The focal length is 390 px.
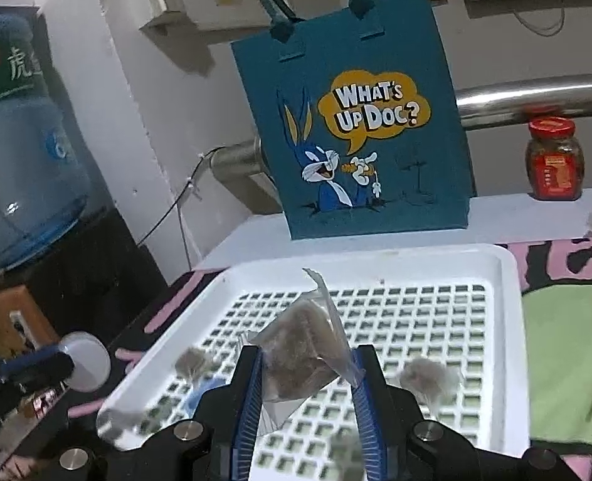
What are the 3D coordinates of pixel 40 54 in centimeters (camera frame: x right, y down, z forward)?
(-48.2, -35.7, 54.6)

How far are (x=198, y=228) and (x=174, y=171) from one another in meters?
0.11

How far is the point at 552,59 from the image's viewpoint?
1135 millimetres

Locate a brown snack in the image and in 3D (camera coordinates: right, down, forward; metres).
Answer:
[302, 358], at (0.002, 0.037, 0.116)

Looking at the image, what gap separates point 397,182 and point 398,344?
246mm

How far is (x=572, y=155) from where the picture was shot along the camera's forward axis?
376 mm

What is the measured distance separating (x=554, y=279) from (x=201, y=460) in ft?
1.10

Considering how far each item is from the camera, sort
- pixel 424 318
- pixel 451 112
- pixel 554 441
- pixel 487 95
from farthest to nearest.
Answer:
pixel 487 95
pixel 451 112
pixel 424 318
pixel 554 441

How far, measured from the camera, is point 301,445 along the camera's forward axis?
0.23m

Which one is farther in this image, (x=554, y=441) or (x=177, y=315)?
(x=177, y=315)

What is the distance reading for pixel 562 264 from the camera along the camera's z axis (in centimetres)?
30.0

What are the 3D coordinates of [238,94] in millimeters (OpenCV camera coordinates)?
(-121, -307, 763)

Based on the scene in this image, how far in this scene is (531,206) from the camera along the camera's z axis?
1.408 ft

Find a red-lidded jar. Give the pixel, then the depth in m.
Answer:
(555, 159), 0.389 m

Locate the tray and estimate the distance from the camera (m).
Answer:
(508,339), 0.217 m

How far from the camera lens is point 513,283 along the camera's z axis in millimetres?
263

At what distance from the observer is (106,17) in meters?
0.48

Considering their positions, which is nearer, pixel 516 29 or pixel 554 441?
pixel 554 441

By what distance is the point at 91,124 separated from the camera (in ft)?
1.94

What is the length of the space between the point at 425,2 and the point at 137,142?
0.46m
